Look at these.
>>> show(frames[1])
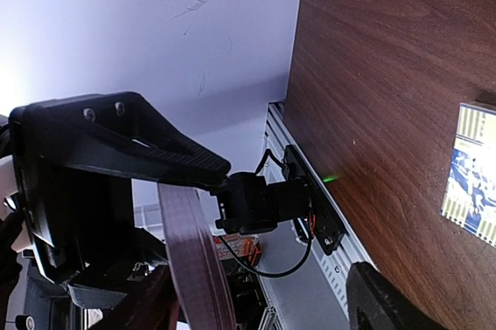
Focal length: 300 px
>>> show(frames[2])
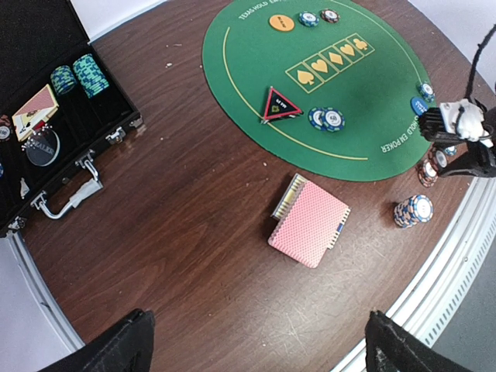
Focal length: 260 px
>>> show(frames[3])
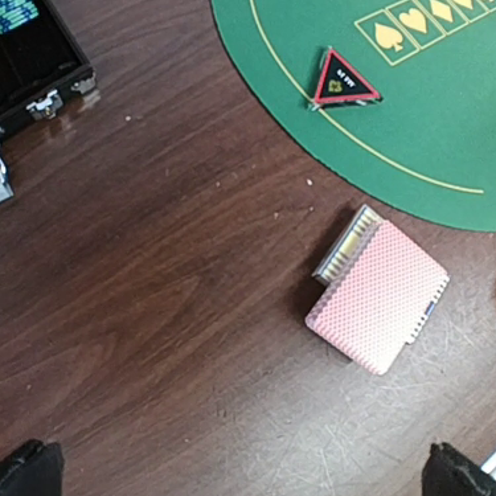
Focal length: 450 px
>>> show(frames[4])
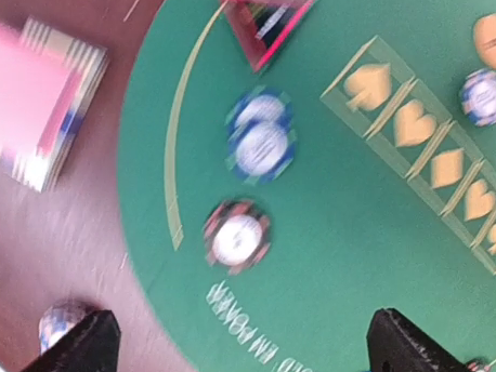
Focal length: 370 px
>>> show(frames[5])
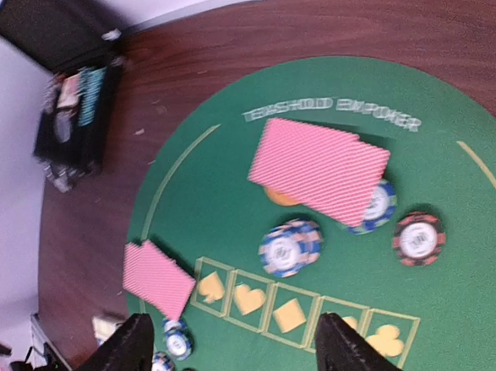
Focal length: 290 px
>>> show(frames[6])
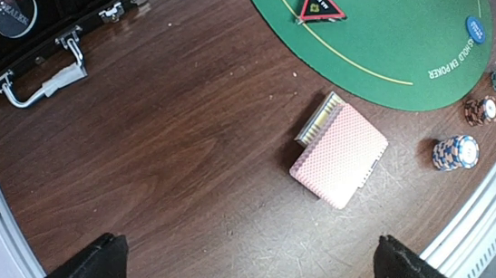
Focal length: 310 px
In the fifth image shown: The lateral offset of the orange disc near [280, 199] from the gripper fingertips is 4 cm right.
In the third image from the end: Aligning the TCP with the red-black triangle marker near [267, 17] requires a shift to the right.
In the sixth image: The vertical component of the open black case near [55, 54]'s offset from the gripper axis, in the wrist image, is 1 cm up.
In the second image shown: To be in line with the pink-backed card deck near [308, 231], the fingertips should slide 6 cm right.
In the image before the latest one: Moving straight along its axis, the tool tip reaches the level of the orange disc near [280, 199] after 16 cm.
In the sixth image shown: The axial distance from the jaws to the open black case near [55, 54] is 23 cm.
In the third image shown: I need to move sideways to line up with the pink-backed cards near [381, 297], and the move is 10 cm right.
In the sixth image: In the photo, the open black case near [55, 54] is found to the left of the gripper.
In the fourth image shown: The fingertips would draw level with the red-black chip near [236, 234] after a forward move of 12 cm.
